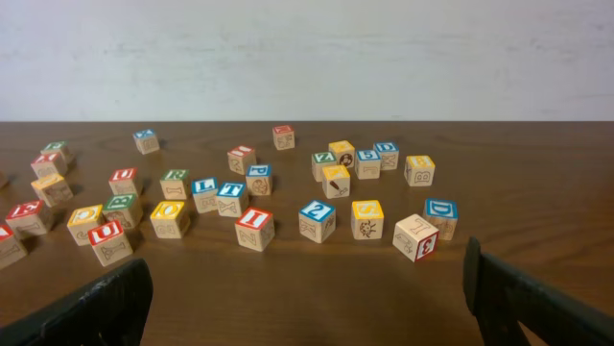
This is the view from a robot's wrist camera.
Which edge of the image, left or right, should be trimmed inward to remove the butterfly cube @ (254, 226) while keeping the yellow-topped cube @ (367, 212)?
Left
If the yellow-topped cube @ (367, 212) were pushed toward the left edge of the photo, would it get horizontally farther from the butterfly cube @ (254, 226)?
No
